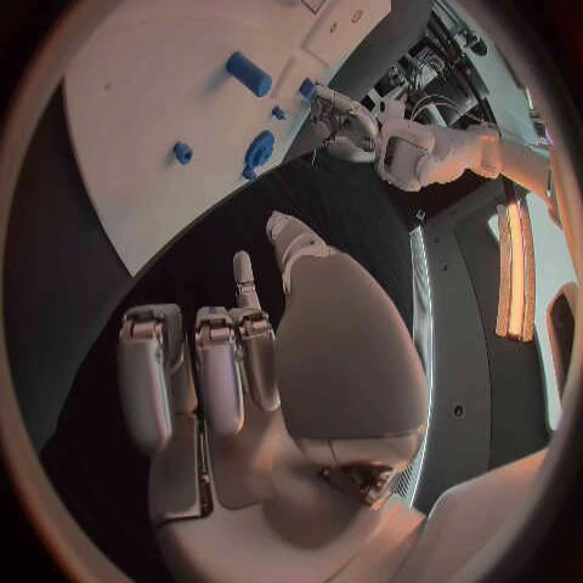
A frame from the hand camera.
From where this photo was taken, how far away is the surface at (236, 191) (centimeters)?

About 29.6 centimeters from the camera.

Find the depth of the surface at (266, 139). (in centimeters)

Estimated at 21.7 centimeters.

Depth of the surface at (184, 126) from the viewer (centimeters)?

Roughly 9.6 centimeters from the viewpoint.

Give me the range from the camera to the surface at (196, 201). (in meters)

0.202 meters or so.

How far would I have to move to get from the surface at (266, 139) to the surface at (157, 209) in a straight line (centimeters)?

It's about 18.2 centimeters.

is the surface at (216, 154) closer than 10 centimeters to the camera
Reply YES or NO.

NO

